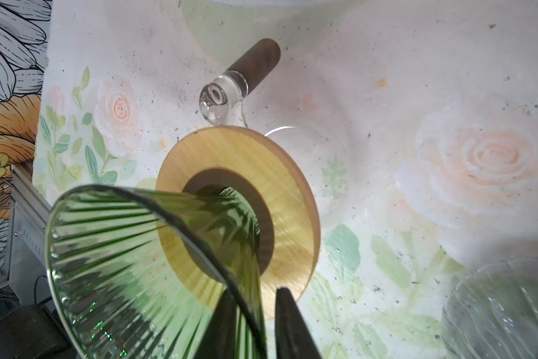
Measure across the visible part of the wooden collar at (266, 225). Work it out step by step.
Physical size ≈ 8.9 cm
Endpoints: (190, 133), (310, 278)
Size in pixels = √((310 − 190)² + (278 − 133)²) = 188 px
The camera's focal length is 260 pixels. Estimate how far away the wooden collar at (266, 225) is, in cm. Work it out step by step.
Distance from the camera = focal length × physical size / size in pixels = 260 × 8.9 / 188 = 12.3 cm
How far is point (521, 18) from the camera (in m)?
0.17
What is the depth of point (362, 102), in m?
0.21
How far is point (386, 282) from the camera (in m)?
0.22
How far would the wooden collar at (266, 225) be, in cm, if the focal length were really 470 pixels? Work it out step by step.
Distance from the camera = focal length × physical size / size in pixels = 470 × 8.9 / 188 = 22.2 cm
